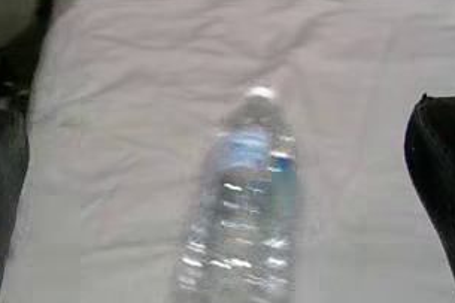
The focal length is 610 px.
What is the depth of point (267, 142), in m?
0.495
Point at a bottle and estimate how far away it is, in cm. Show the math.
Pixel: (242, 218)
Endpoints: (196, 207), (297, 221)
Span in the image = sqrt((297 - 196)**2 + (221 - 207)**2) = 102 px
Real span ~ 7.3 cm
Distance from the camera = focal length * real span / span in the image = 610 * 7.3 / 102 = 43.7 cm
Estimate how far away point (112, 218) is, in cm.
45.6
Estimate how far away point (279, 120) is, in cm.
51.2
